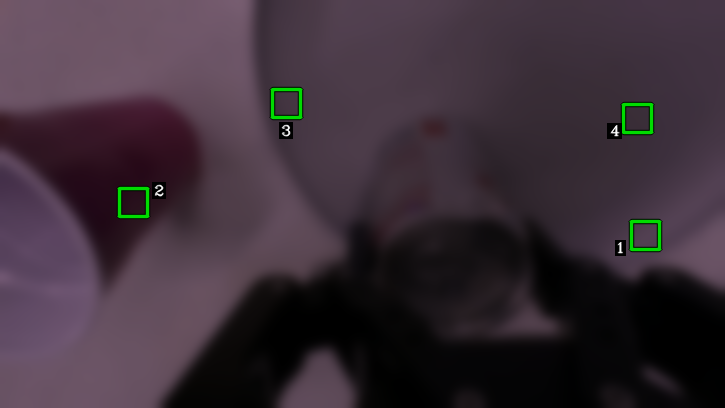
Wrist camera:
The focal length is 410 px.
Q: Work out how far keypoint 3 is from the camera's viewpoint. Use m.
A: Around 0.216 meters.
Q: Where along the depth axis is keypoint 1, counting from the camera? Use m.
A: Around 0.237 meters.
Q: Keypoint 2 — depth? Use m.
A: Around 0.164 meters.
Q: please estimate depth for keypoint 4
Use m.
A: Around 0.213 meters.
